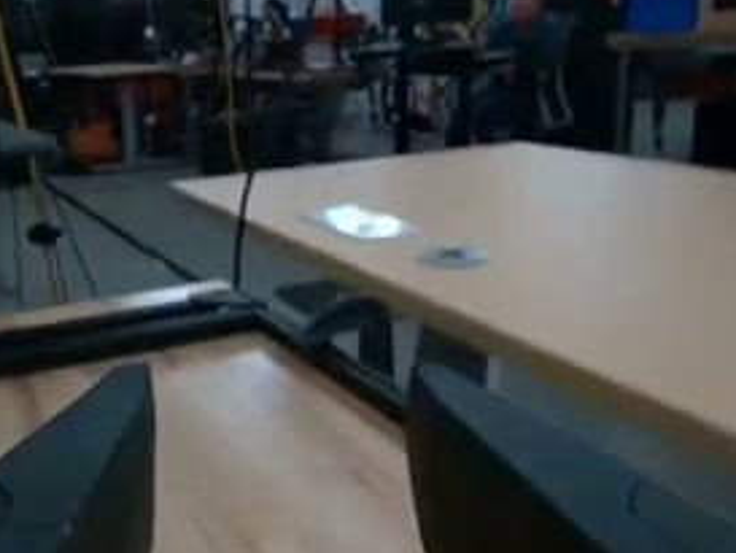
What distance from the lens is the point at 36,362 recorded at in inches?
28.82

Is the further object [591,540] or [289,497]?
[289,497]

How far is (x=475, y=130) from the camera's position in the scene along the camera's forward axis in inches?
198.59

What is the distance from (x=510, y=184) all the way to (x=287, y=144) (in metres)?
3.826

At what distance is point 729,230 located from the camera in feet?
3.479

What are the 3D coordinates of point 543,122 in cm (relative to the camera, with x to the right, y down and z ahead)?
(91.1, -83.5, 496.3)

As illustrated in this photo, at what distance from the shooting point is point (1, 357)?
0.721 meters

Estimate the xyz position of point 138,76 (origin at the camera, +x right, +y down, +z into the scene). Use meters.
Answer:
(-1.571, -1.372, 5.777)

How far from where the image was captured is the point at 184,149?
593.0 cm

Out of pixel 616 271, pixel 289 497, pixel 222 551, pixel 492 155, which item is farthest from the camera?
pixel 492 155

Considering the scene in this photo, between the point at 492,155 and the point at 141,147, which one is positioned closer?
the point at 492,155

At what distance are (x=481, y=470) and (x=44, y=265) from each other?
1.497 m

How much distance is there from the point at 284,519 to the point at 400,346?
359 mm

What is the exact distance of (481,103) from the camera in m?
5.007

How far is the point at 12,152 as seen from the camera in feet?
1.876

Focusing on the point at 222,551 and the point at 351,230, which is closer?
the point at 222,551

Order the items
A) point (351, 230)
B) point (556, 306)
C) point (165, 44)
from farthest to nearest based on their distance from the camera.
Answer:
point (165, 44) > point (351, 230) > point (556, 306)

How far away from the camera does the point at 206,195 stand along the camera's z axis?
4.311 feet

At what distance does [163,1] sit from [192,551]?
227.21 inches

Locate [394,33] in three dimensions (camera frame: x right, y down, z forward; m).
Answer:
(0.125, -1.315, 4.804)

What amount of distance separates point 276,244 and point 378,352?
1.097 feet

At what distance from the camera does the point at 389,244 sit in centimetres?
102.8

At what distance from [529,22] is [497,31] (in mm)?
170
